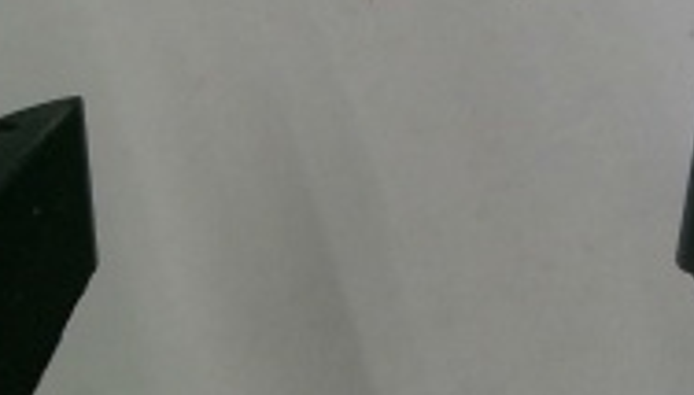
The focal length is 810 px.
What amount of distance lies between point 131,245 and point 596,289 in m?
0.113

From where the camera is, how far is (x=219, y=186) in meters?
0.198

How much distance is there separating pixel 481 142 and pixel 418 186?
20 millimetres

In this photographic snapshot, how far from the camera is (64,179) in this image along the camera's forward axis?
0.091 m

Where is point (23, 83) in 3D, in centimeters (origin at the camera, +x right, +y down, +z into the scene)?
(-8.2, -2.9, 19.8)

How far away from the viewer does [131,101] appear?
0.654 ft

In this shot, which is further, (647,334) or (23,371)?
(647,334)

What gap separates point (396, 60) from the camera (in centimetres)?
20.6

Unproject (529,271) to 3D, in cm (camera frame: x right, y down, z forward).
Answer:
(4.4, 1.7, 20.1)

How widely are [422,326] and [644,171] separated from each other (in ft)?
0.226

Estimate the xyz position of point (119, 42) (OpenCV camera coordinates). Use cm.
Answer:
(-5.9, -4.0, 20.1)

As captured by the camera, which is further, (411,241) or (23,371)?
(411,241)

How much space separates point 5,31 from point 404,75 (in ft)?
0.339

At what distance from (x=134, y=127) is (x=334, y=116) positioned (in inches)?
1.97

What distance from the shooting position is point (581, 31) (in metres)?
0.211

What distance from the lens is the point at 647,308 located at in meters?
0.201

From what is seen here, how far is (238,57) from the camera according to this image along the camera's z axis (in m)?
0.203

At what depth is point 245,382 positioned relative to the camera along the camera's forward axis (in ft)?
0.630

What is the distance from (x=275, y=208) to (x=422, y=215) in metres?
0.036

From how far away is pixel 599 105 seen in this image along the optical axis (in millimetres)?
208

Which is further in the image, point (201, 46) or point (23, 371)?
point (201, 46)
